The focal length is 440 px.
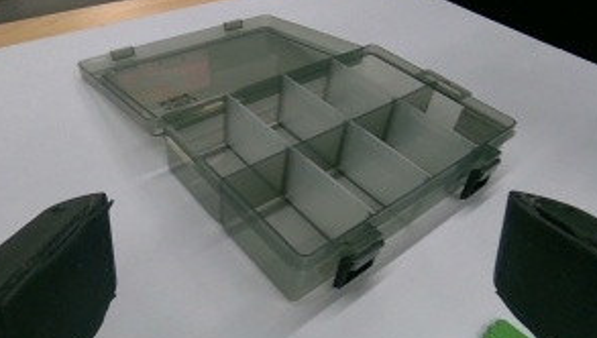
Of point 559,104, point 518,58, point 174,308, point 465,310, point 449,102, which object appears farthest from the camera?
point 518,58

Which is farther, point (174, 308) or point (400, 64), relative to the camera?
point (400, 64)

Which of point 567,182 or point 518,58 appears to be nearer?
point 567,182

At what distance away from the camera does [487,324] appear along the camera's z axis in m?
0.233

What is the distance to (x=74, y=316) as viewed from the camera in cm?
7.2

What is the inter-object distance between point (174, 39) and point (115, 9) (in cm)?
15.9

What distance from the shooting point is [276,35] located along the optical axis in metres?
0.433

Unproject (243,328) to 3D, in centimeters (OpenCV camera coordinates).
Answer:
(-2.7, 7.8, 21.0)

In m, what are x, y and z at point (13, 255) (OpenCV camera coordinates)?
(-0.043, 0.013, 0.063)

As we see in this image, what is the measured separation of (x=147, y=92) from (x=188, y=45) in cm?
8.3

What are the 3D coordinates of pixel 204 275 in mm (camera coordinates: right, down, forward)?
(-50, 57, 230)

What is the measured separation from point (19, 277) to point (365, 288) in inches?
7.96

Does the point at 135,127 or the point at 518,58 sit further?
the point at 518,58

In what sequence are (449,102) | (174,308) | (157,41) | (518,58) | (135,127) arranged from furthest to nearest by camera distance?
(518,58)
(157,41)
(449,102)
(135,127)
(174,308)

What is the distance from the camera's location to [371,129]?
31.2 cm

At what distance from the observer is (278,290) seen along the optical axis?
230 millimetres

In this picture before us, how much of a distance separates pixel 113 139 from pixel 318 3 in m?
0.322

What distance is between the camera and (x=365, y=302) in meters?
0.232

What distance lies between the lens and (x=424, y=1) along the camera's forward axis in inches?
22.42

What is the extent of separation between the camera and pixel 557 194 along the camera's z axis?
322mm

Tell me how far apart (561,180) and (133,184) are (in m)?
0.299

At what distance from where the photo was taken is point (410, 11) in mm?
538
